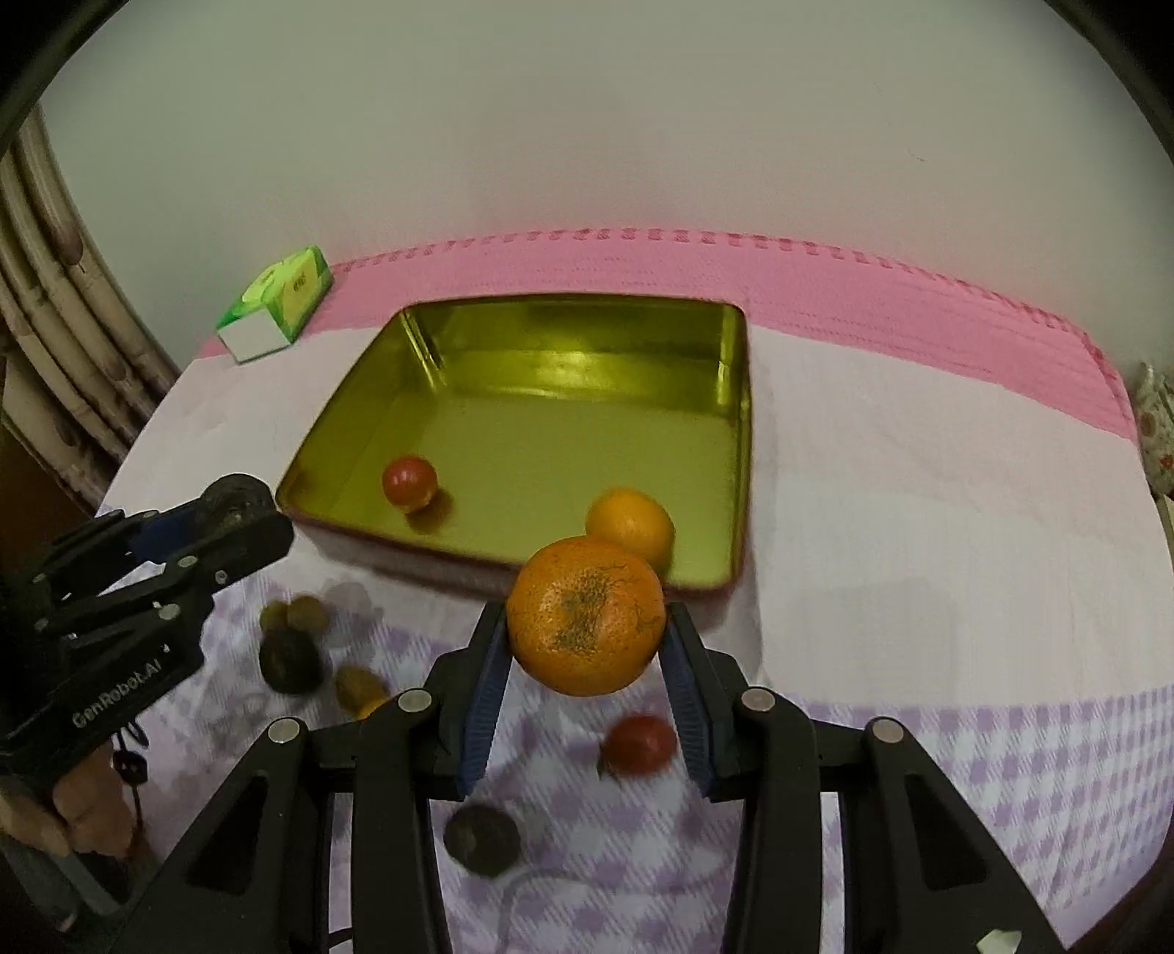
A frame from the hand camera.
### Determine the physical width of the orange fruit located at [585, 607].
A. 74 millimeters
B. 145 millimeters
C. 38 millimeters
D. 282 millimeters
C

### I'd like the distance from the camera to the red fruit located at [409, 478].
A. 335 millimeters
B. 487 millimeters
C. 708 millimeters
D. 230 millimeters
D

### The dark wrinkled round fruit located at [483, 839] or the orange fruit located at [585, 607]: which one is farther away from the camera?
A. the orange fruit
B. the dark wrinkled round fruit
B

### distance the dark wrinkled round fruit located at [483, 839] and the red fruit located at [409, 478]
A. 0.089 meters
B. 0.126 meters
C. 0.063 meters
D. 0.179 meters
D

